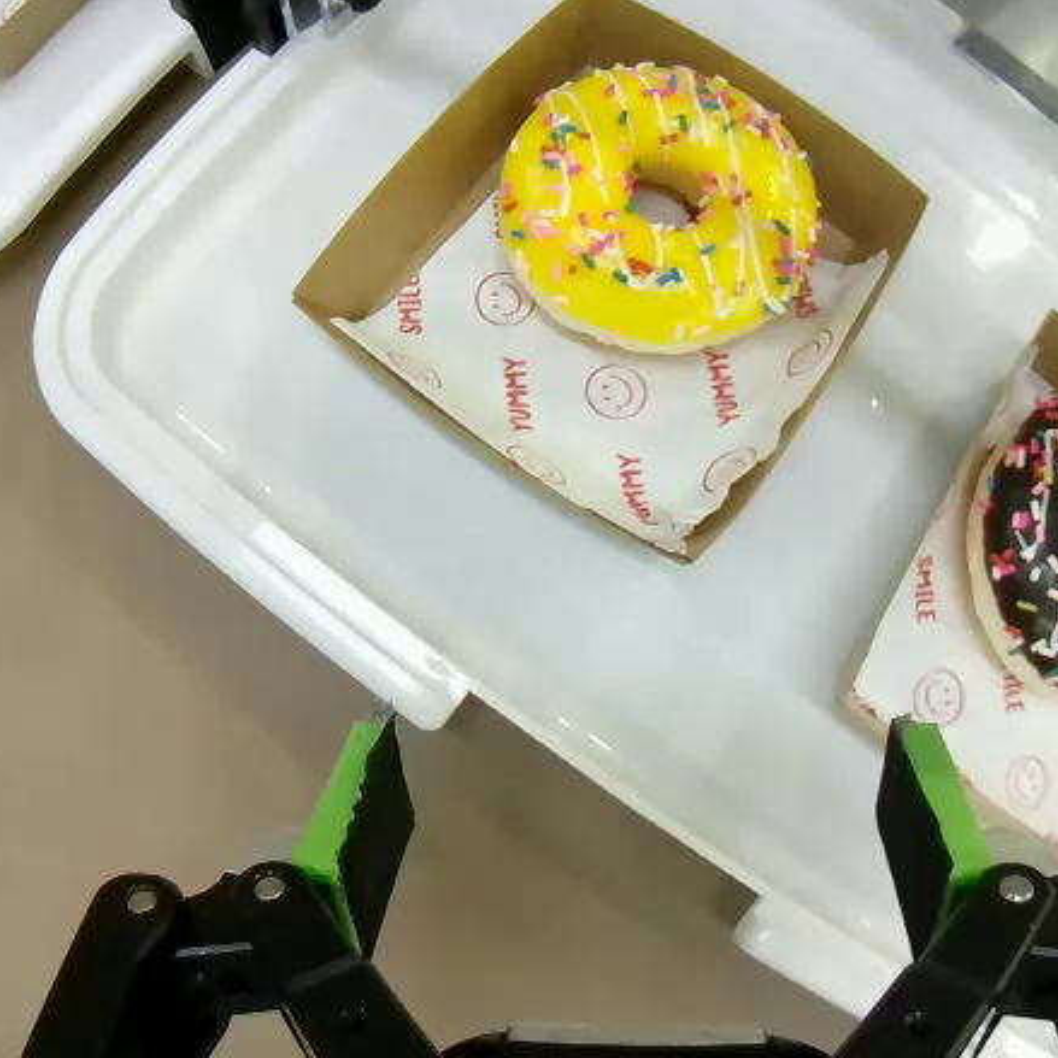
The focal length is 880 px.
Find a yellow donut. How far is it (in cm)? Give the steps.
Position in the image: (639, 285)
Opposite edges: (503, 187), (816, 229)
Apparent size = sqrt((816 - 503)^2 + (229 - 187)^2) = 316 px
Actual size ≈ 9.0 cm
Distance = focal length * actual size / apparent size = 880 * 9.0 / 316 = 25.1 cm
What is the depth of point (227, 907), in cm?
9.2
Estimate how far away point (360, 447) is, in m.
0.24
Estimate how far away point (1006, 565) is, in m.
0.23
